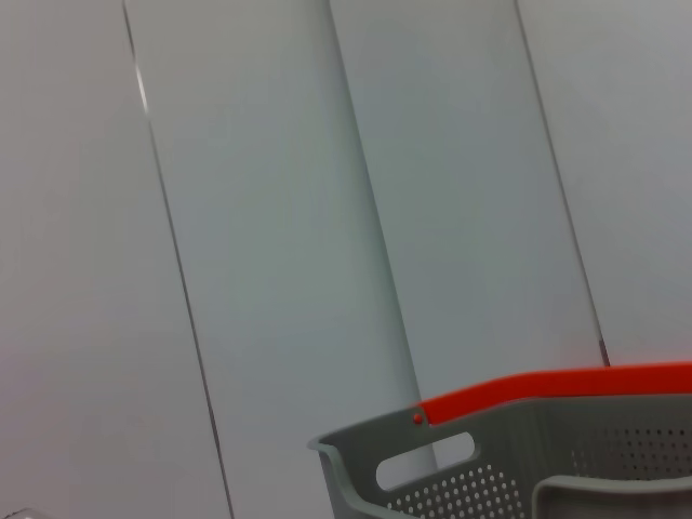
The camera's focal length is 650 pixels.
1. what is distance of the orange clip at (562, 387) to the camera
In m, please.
0.609
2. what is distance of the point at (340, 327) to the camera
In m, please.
0.941
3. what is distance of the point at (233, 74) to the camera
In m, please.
0.931
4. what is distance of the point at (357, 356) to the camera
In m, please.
0.945
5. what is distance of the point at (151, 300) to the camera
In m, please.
0.845
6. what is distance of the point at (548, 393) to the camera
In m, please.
0.623
